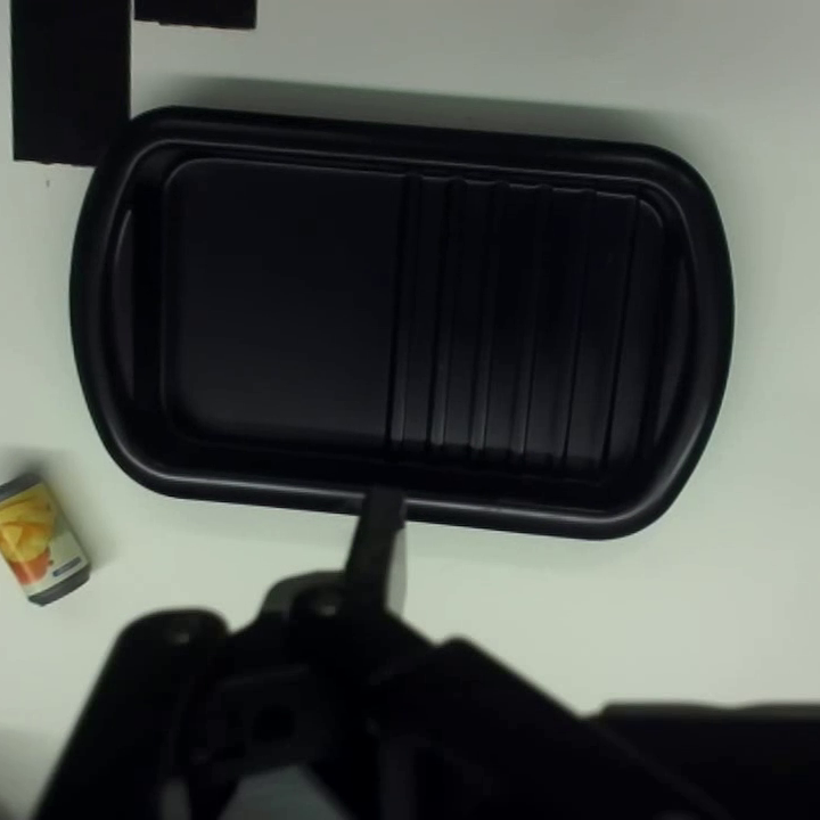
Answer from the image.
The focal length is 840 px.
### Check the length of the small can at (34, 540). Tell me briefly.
Around 55 mm long.

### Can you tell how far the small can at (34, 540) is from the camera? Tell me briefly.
Maybe 353 mm.

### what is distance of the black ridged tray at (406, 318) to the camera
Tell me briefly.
It's about 338 mm away.

